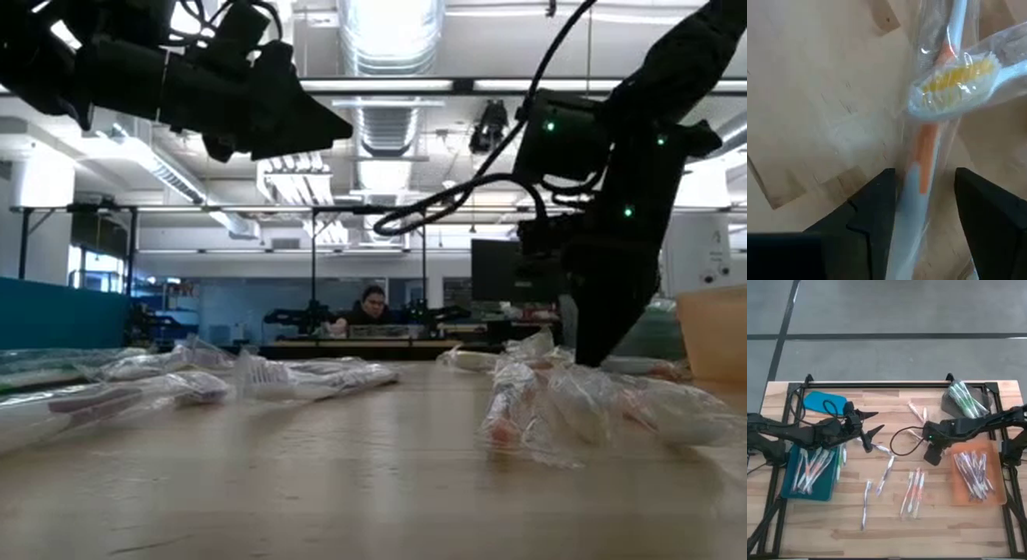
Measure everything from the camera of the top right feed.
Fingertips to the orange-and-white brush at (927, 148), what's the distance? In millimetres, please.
18 millimetres.
